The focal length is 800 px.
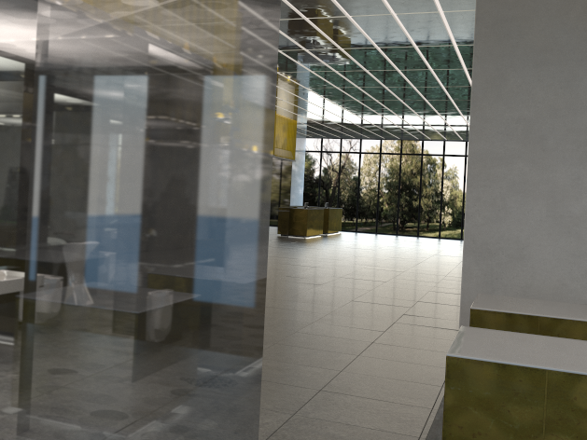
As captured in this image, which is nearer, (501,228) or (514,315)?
(514,315)

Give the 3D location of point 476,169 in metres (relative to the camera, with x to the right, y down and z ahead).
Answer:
(2.49, -0.73, 12.09)

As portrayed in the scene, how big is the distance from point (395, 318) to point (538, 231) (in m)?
4.59

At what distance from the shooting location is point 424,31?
18.1 meters

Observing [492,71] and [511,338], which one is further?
[492,71]

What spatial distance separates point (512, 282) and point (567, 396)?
239 inches

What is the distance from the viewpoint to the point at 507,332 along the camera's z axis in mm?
7551

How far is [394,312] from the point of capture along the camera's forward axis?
1673cm

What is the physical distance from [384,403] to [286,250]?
2285 cm

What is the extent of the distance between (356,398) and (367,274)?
15.1 meters

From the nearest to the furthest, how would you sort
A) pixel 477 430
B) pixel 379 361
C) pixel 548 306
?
pixel 477 430
pixel 548 306
pixel 379 361

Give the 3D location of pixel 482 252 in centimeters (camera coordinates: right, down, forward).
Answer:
(254, 43, 1210)

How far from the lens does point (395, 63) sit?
22.6 m

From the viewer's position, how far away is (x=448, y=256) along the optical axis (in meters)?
35.0

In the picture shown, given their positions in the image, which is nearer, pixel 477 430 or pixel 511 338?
pixel 477 430

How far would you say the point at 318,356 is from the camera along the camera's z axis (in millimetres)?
11569

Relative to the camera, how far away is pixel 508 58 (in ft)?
39.3

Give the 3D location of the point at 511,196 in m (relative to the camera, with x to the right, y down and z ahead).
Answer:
(2.91, -0.35, 11.99)

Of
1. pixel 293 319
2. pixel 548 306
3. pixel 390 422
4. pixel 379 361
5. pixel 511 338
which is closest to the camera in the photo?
pixel 511 338

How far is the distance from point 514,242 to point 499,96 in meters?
2.04

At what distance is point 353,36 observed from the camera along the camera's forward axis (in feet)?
61.7

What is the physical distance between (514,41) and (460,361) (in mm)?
6958

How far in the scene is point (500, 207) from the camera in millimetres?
12026
